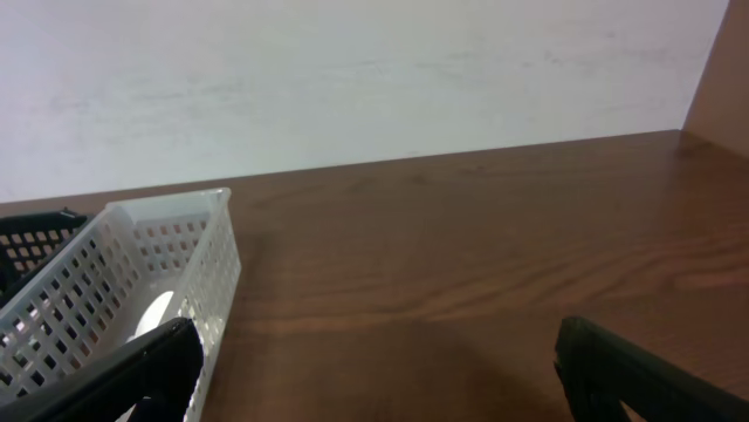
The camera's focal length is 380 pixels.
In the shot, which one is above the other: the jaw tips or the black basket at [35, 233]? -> The black basket at [35, 233]
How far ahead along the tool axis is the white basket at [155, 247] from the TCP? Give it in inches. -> 10.3 in
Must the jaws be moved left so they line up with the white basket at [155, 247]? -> Yes
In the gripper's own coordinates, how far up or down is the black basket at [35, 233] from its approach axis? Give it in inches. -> Down: 4.0 in
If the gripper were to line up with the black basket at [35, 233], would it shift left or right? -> Left
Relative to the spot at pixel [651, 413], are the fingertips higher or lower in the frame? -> Higher
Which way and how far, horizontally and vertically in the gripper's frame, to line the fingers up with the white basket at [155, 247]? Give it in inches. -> Left: 8.8 in, down: 4.9 in
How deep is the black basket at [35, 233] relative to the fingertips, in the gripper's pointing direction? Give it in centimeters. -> 24.6 cm
